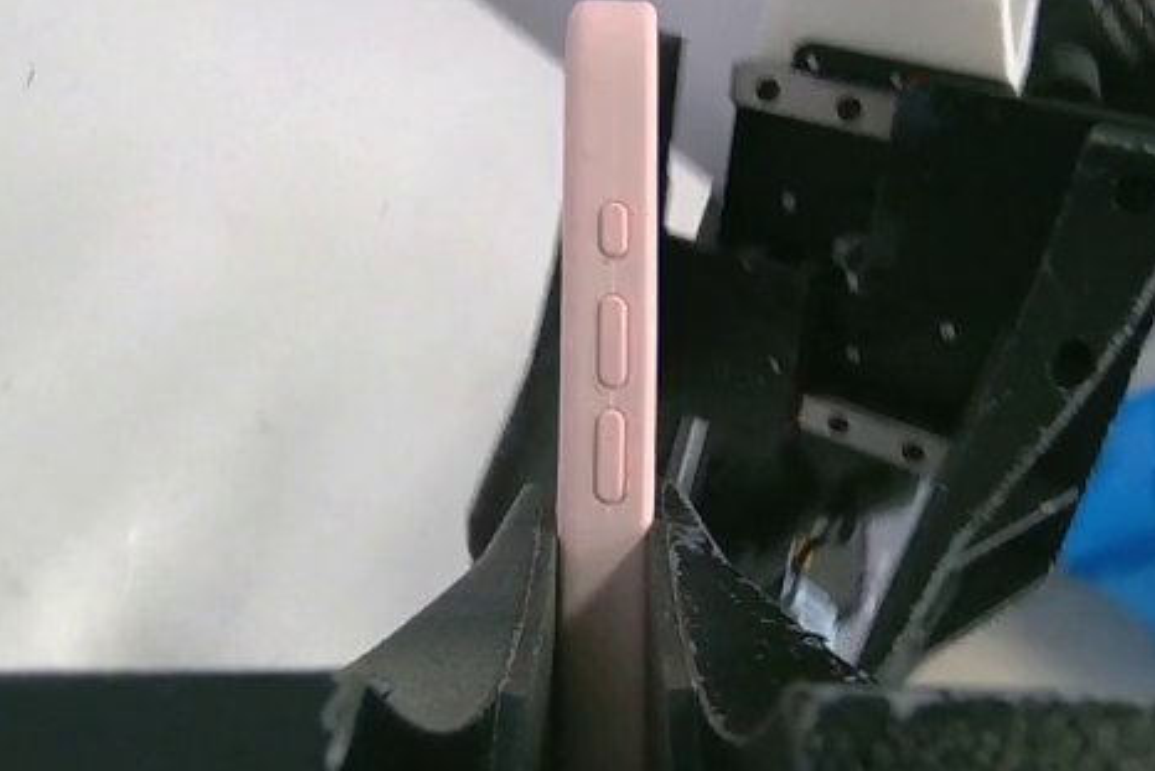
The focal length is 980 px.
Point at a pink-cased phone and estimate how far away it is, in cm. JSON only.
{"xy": [608, 63], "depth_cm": 12.6}
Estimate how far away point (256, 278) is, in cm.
47.0
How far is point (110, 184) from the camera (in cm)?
44.9
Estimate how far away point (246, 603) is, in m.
0.393
